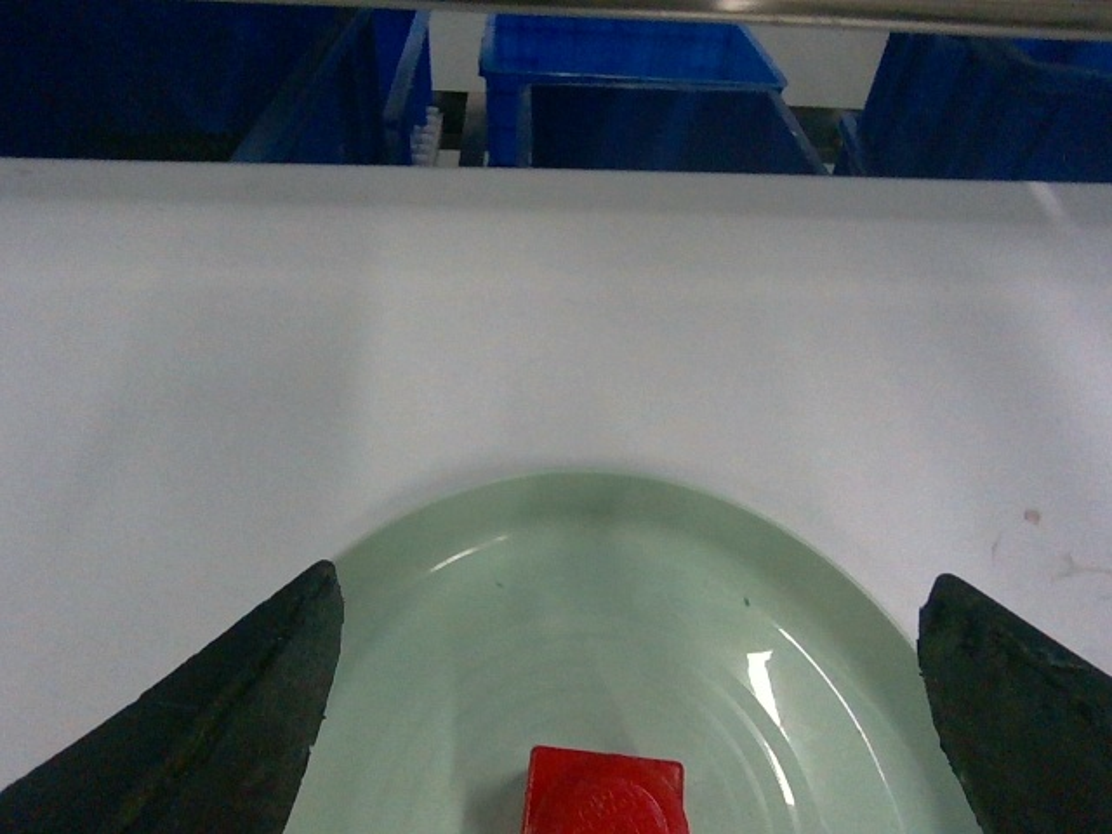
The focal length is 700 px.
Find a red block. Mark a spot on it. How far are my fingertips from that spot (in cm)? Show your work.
Where the fingertips would meet: at (632, 592), depth ≈ 10.1 cm
Red block: at (603, 796), depth ≈ 11.7 cm
Forward = object depth - fingertip depth = 11.7 - 10.1 = 1.6 cm
Right of the fingertips ≈ -0.3 cm
Down from the fingertips ≈ 3.8 cm
Straight-line distance = √(forward² + right² + down²) = √(1.6² + (-0.3)² + 3.8²) = 4.1 cm
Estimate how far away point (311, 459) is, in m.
0.211
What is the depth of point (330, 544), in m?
0.195
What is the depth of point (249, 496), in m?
0.203
